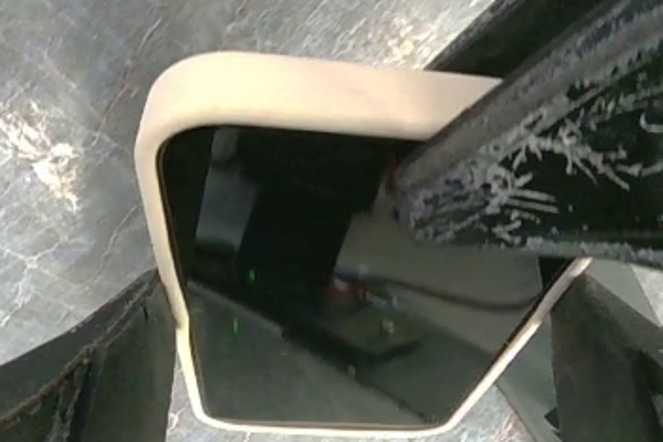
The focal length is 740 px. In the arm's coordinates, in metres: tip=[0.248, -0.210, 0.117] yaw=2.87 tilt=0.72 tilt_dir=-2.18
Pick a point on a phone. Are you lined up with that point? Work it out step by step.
Phone: pixel (322, 322)
Going straight down, the gripper lands at: (372, 285)
Error right in the picture ≈ -0.013 m
Error up in the picture ≈ -0.003 m
Picture right, in the arm's axes = (cos(yaw), sin(yaw)) = (cos(2.87), sin(2.87)) = (-0.963, 0.268)
Picture up, in the arm's axes = (-sin(yaw), cos(yaw)) = (-0.268, -0.963)
Move = error right · picture right + error up · picture up = -0.013 · (-0.963, 0.268) + (-0.003) · (-0.268, -0.963) = (0.013, -0.001) m
Goal = tip + move = (0.248, -0.210) + (0.013, -0.001) = (0.261, -0.211) m
Distance to move = √(0.013² + (-0.001)²) = 0.013 m
Lined up (within 0.02 m)? 0.013 < 0.02, so yes
